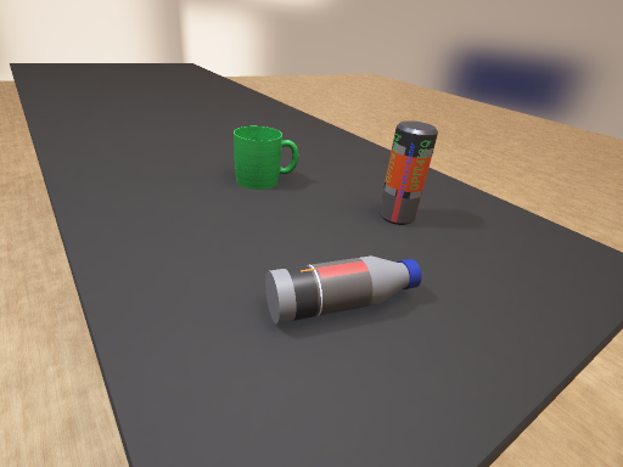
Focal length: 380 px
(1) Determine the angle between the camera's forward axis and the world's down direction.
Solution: 59°
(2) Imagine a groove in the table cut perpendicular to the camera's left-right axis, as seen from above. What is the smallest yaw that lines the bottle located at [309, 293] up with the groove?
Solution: 67°
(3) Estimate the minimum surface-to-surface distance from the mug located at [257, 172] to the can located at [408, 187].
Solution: 15.1 cm
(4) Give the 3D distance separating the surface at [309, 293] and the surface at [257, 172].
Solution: 29.5 cm
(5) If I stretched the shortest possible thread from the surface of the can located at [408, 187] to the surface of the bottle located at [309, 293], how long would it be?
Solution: 13.1 cm
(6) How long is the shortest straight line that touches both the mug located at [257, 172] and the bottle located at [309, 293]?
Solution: 24.9 cm
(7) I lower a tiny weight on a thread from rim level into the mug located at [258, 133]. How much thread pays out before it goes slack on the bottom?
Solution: 7.5 cm
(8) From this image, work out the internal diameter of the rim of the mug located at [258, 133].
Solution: 7.1 cm
